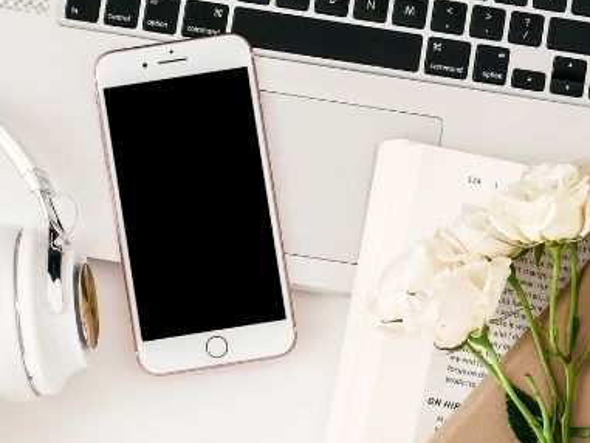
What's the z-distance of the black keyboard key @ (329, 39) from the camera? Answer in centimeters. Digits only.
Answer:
81.0
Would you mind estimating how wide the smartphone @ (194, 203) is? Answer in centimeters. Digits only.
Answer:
7.9
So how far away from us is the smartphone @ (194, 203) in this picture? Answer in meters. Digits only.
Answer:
0.825
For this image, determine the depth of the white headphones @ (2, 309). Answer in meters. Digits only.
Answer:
0.760
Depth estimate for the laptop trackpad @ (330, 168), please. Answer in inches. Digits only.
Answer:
32.1
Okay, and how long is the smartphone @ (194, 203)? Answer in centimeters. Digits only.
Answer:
16.0
